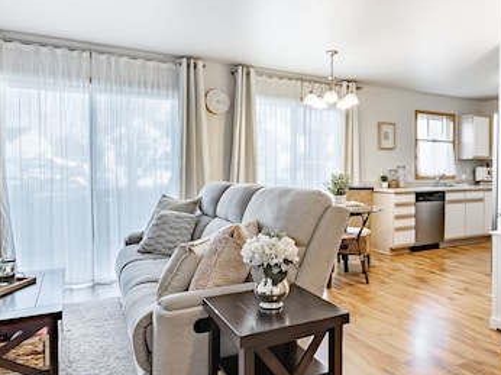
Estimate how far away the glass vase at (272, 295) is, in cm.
164.5
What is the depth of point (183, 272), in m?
2.002
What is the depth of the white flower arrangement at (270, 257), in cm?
164.0
